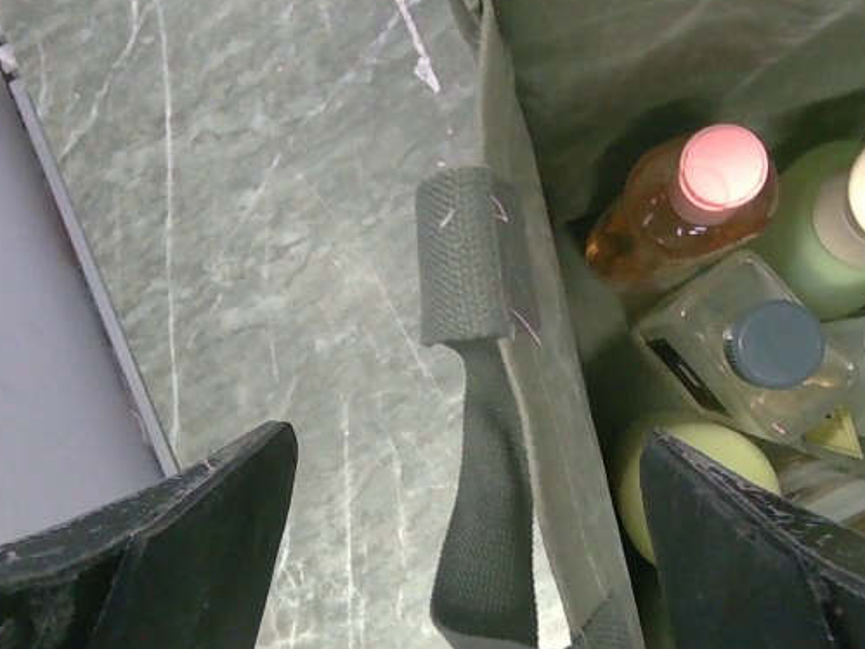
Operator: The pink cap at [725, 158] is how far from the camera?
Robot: ~9.4 inches.
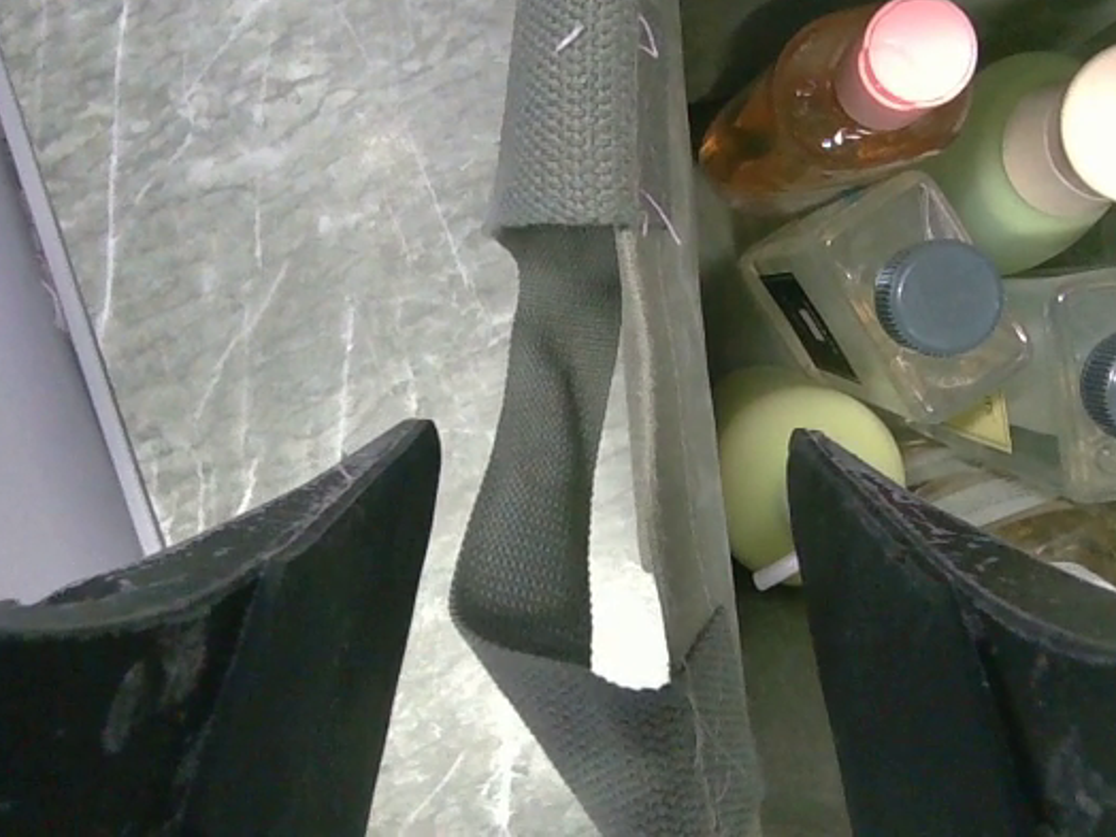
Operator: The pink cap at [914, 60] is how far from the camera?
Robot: ~8.6 inches.
